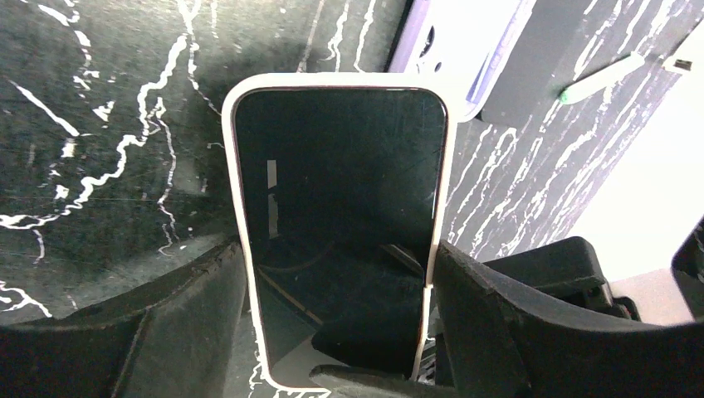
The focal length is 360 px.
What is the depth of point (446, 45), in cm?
17.4
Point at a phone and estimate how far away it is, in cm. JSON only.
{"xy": [338, 137], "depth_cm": 11.3}
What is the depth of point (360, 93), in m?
0.107
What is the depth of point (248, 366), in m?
0.227
